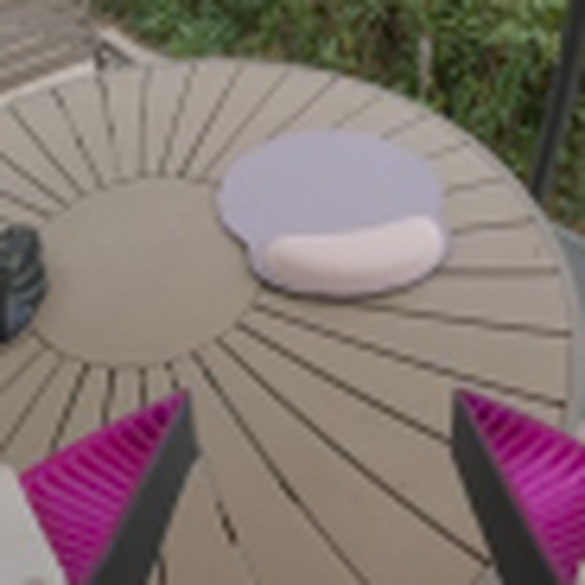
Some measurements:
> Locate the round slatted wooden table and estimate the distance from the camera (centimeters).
174,295, 49cm
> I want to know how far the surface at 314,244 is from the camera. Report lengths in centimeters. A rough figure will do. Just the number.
50
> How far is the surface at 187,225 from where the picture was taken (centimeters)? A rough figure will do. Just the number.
55
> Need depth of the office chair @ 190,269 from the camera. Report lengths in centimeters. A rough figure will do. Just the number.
not in view
